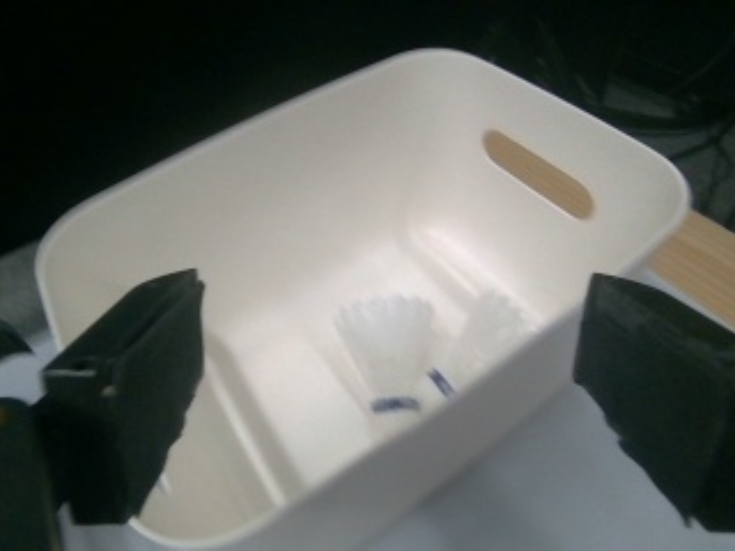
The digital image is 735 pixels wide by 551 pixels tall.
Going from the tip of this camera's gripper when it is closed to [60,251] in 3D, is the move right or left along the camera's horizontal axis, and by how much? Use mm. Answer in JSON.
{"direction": "left", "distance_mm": 148}

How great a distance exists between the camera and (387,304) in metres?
0.364

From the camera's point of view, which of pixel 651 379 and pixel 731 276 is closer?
pixel 651 379

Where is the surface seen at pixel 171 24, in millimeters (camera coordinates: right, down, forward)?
(-410, -525, 1013)

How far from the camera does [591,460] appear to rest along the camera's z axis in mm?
291

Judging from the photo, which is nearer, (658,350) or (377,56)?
(658,350)

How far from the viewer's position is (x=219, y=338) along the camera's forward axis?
0.345 metres

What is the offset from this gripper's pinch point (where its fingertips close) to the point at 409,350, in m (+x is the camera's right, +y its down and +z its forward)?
(0.026, 0.044, 0.229)

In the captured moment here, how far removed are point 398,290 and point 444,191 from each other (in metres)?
0.080

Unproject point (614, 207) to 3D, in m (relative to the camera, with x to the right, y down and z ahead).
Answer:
(0.125, -0.034, 0.259)

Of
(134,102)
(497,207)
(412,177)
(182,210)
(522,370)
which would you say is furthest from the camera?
(134,102)

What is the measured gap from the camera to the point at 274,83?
4.023 feet

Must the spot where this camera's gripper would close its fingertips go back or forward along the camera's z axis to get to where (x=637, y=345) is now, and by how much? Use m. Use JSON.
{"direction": "back", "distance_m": 0.031}

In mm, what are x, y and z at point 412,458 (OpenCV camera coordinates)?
(17, 69, 191)

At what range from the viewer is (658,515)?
0.271 meters

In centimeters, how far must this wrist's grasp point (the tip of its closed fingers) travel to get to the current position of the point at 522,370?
11.2

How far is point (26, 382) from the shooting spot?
1.144 ft

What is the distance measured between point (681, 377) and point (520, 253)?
10.78 inches

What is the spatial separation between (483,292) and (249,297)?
0.166m

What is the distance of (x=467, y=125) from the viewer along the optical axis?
1.057 ft

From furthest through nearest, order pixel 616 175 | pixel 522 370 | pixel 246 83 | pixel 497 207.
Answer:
pixel 246 83
pixel 497 207
pixel 616 175
pixel 522 370

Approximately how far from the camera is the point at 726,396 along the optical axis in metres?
0.065

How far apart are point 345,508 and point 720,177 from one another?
146.7cm

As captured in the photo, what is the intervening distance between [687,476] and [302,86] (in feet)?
4.329

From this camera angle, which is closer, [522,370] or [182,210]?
[522,370]

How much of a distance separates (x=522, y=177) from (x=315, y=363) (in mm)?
264

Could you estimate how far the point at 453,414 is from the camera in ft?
0.595
